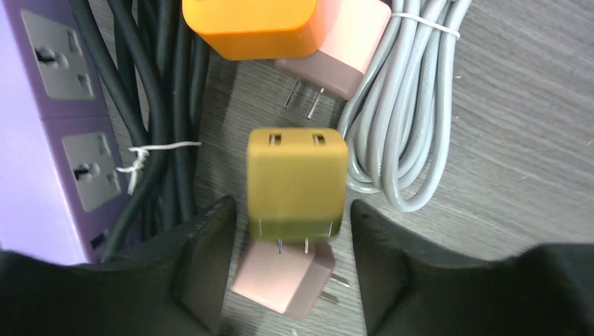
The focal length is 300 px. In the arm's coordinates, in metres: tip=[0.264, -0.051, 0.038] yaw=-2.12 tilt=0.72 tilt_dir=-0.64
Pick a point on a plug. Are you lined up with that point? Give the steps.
Plug: at (298, 157)
Spot straight below the gripper: (291, 206)
Gap right in the picture ≈ 0.000 m
Gap up in the picture ≈ 0.028 m
Picture right, in the arm's axes = (cos(yaw), sin(yaw)) = (cos(-2.12), sin(-2.12)) = (-0.522, -0.853)
Picture up, in the arm's axes = (-sin(yaw), cos(yaw)) = (0.853, -0.522)
Move = gap right × picture right + gap up × picture up = 0.000 × (-0.522, -0.853) + 0.028 × (0.853, -0.522) = (0.024, -0.015) m
Target = tip + move = (0.264, -0.051) + (0.024, -0.015) = (0.288, -0.066) m
Distance to move = √(0.024² + (-0.015)²) = 0.028 m
Lined up (within 0.02 m)? 0.028 ≥ 0.02, so no
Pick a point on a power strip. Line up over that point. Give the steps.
Power strip: at (62, 199)
Spot straight below the gripper: (291, 206)
Gap right in the picture ≈ -0.093 m
Gap up in the picture ≈ 0.011 m
Picture right, in the arm's axes = (cos(yaw), sin(yaw)) = (cos(-2.12), sin(-2.12)) = (-0.522, -0.853)
Picture up, in the arm's axes = (-sin(yaw), cos(yaw)) = (0.853, -0.522)
Move = gap right × picture right + gap up × picture up = -0.093 × (-0.522, -0.853) + 0.011 × (0.853, -0.522) = (0.058, 0.074) m
Target = tip + move = (0.264, -0.051) + (0.058, 0.074) = (0.322, 0.023) m
Distance to move = √(0.058² + 0.074²) = 0.094 m
Lined up to begin with (within 0.02 m)? 0.094 ≥ 0.02, so no
